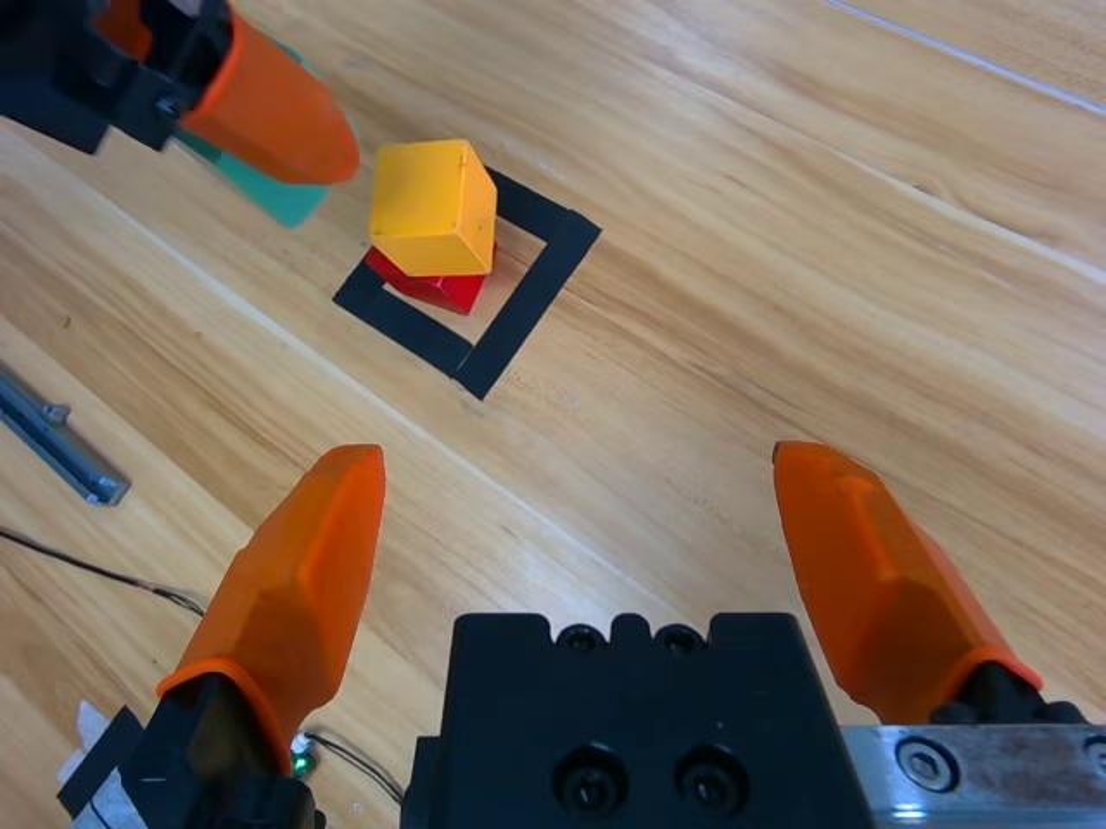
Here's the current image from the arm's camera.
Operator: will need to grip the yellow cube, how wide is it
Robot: 5.2cm
